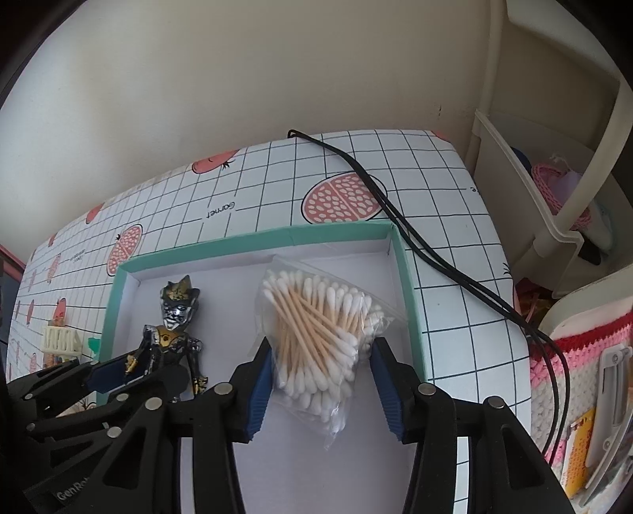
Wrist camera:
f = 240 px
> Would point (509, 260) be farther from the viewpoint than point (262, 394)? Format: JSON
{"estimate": true}
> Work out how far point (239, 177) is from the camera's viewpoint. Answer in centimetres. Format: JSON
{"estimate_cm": 22.3}
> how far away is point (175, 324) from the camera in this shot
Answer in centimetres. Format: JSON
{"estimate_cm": 13.3}
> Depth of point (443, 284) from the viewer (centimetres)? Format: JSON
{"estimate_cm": 14.6}
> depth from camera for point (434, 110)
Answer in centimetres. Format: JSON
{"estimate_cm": 24.9}
